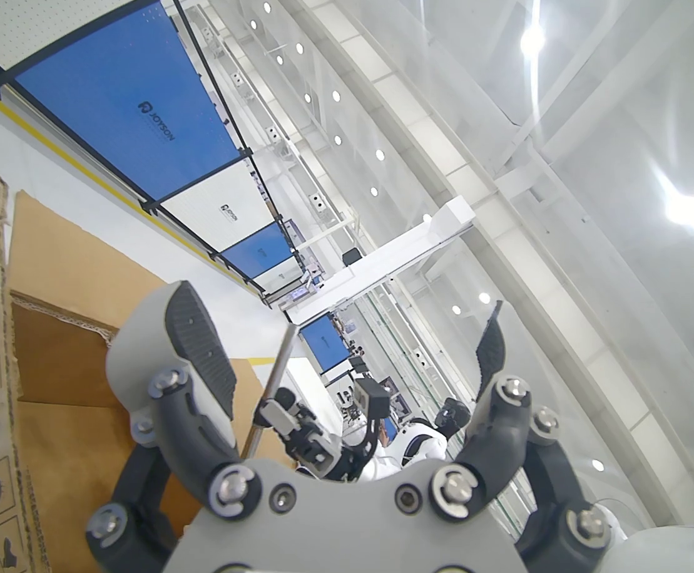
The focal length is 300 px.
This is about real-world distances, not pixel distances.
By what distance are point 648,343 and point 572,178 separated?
4.686 metres

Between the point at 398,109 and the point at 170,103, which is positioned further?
the point at 398,109

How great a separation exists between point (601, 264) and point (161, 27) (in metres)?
9.483

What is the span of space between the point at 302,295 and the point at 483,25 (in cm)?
751.0

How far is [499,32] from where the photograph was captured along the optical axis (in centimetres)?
617.7

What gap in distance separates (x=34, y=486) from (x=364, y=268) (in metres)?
7.641

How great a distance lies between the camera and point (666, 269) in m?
6.105

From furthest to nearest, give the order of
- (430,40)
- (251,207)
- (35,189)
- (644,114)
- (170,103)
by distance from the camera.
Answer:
(430,40) → (644,114) → (251,207) → (170,103) → (35,189)

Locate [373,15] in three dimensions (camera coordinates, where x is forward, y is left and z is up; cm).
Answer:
(789.3, -71.6, 745.0)

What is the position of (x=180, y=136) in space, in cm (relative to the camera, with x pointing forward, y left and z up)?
(242.7, 138.5, 124.3)

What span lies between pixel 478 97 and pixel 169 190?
7415 millimetres

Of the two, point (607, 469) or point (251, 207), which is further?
point (607, 469)

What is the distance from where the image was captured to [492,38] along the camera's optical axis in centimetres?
634.1

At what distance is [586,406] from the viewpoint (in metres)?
8.235

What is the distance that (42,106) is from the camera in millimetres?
1704

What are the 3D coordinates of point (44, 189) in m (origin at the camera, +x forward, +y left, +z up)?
(1.556, 1.672, 0.535)

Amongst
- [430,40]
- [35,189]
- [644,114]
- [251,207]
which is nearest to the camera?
[35,189]

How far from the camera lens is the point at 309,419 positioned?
41.1 cm

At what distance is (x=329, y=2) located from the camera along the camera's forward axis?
27.548 ft

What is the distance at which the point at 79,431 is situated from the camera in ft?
1.253

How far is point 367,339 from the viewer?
31.739 ft

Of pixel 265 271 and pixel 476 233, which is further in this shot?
pixel 476 233

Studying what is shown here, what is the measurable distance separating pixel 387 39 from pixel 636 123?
21.097 feet
